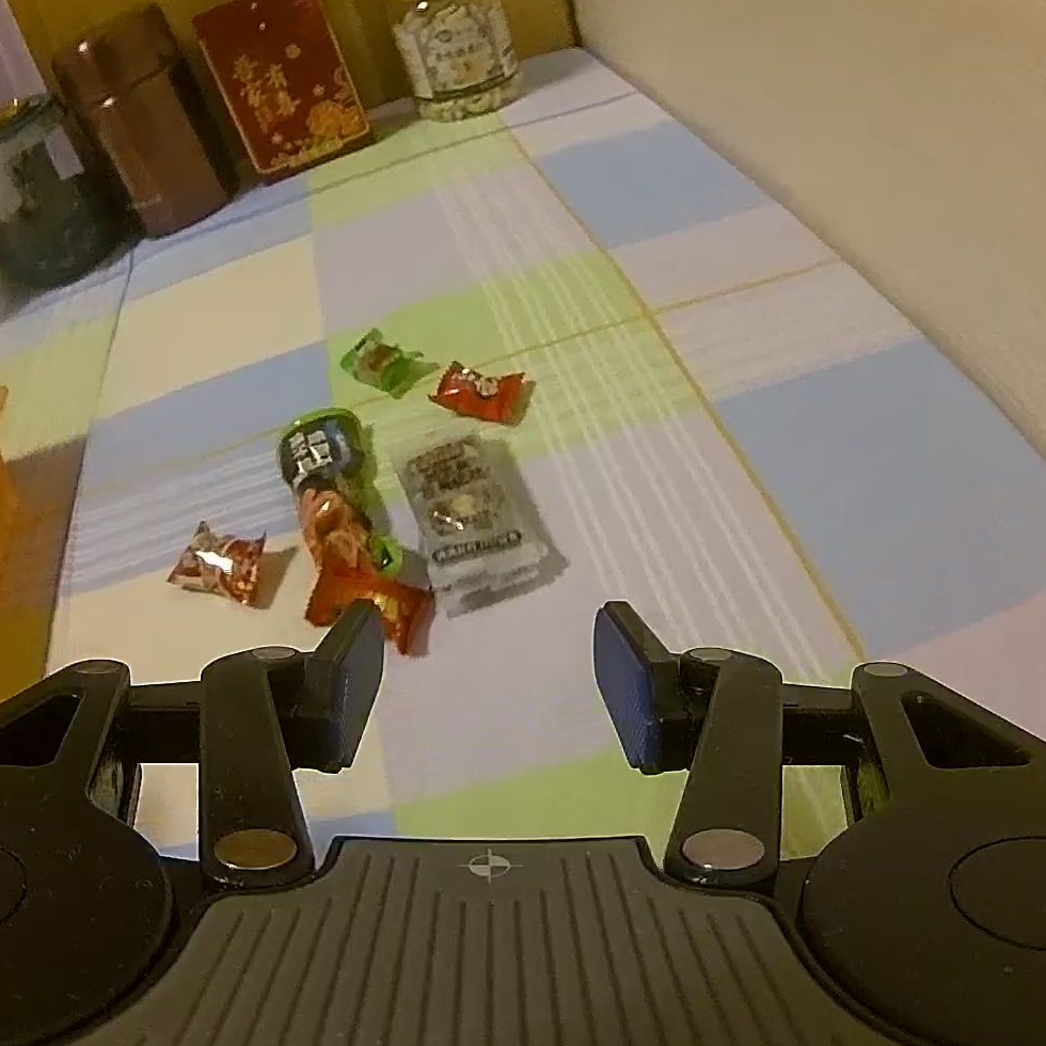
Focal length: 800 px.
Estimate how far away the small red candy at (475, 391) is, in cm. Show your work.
Actual span ≈ 4.0 cm
Endpoints: (438, 385), (519, 399)
Span in pixels = √((519 - 438)² + (399 - 385)²) = 82 px
Depth = focal length × actual span / span in pixels = 800 × 4.0 / 82 = 39.0 cm
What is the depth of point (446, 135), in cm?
64.3
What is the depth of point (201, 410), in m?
0.456
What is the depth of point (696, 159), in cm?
52.1
